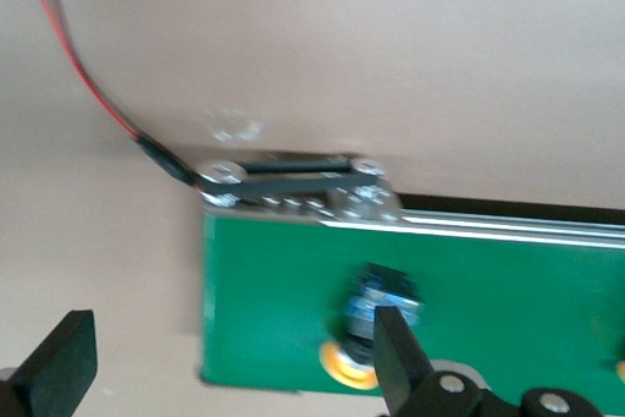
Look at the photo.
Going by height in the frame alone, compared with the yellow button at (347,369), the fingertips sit higher.
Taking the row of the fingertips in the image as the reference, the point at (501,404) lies below it.
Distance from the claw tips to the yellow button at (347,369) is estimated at 21.3 centimeters.
